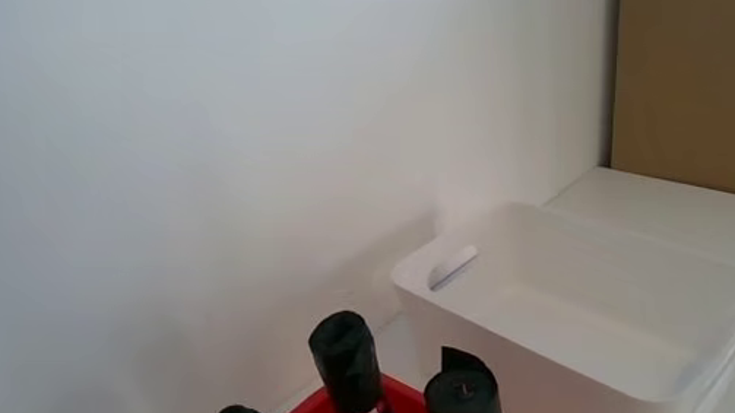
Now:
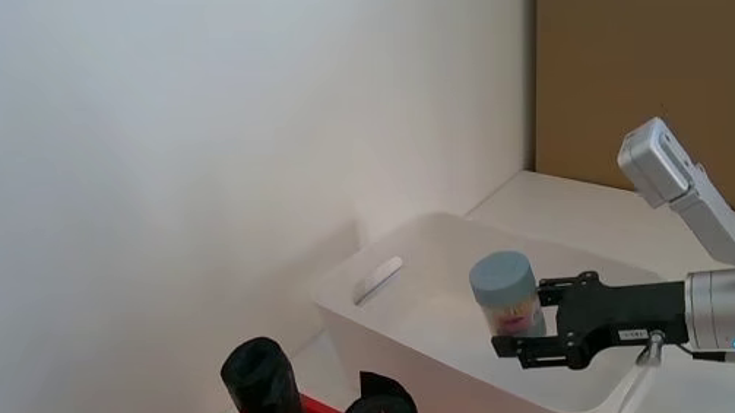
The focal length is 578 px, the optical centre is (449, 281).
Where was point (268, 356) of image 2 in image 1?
[354, 328]
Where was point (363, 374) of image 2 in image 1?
[444, 349]
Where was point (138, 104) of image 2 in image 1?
[240, 88]
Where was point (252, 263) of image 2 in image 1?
[335, 244]
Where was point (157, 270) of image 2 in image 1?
[249, 246]
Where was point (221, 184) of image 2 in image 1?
[311, 167]
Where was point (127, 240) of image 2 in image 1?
[225, 216]
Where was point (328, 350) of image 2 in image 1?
[402, 334]
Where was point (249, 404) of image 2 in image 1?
[333, 374]
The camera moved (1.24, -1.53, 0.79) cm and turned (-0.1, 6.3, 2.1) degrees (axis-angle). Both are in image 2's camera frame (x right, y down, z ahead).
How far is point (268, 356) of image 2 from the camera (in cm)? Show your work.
In image 1: (354, 328)
Lens distortion: small
Corrected for the turn = (354, 328) rotated by (0.1, -6.3, -2.1) degrees = (289, 333)
Disparity in y = 333 - 356 = -23 px
Pixels from centre = 333 - 281 = 52 px
Depth = (focal length * move down - pixels from centre * move ahead) / disparity = (578 * (-1.53) - 52 * 0.79) / (-23) = (-884.34 - 41.08) / (-23) = -925.42 / (-23) = 40.2 cm
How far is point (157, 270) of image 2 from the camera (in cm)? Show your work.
In image 1: (249, 246)
Lens distortion: small
Corrected for the turn = (249, 246) rotated by (0.1, -6.3, -2.1) degrees = (173, 252)
Disparity in y = 252 - 270 = -18 px
Pixels from centre = 252 - 281 = -29 px
Depth = (focal length * move down - pixels from centre * move ahead) / disparity = (578 * (-1.53) - (-29) * 0.79) / (-18) = (-884.34 - (-22.91)) / (-18) = -861.43 / (-18) = 47.9 cm
